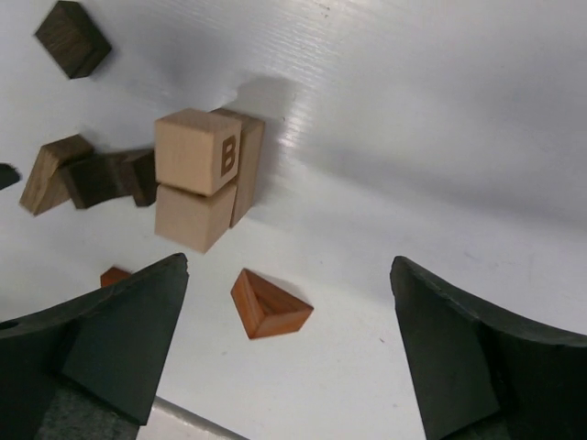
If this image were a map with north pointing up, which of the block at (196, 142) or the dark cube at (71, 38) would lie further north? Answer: the dark cube
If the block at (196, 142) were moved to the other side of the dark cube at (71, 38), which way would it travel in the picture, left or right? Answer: left
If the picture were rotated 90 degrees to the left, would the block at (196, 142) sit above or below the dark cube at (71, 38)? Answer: above
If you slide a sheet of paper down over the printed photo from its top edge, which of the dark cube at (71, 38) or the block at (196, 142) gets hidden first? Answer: the dark cube
